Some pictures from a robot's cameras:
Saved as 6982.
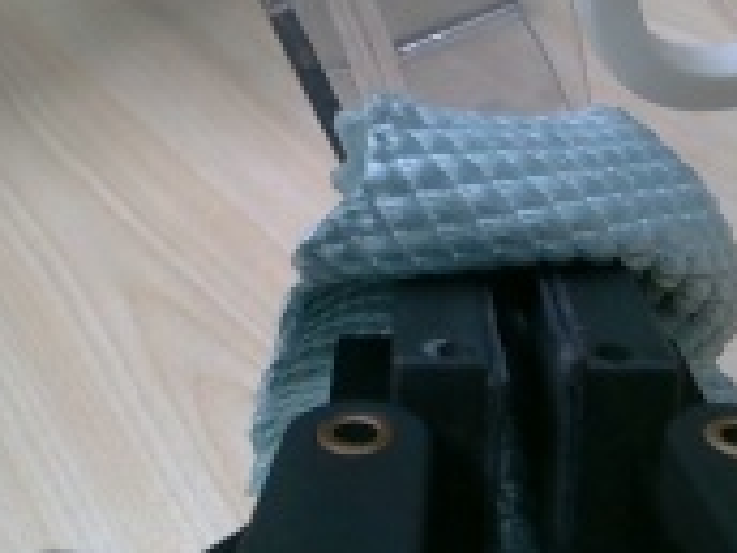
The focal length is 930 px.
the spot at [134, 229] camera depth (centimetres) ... 27.3
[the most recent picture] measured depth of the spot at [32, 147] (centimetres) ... 31.4
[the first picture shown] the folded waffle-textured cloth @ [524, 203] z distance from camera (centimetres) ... 9.0
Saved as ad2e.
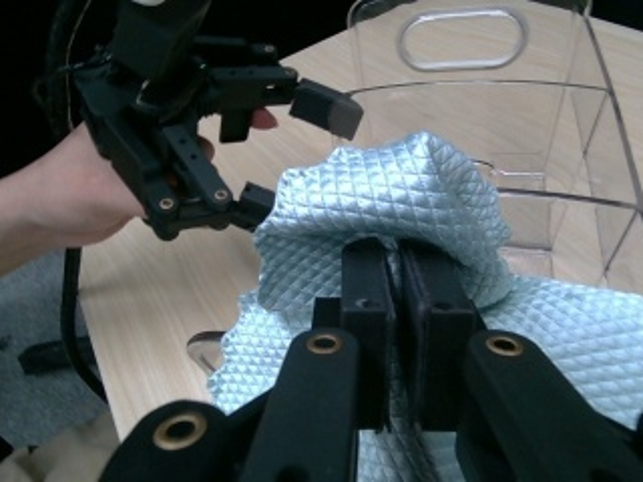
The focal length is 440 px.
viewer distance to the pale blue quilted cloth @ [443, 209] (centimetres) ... 9.1
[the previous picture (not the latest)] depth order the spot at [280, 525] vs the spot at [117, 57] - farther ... spot at [117, 57]
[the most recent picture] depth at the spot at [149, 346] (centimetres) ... 30.7
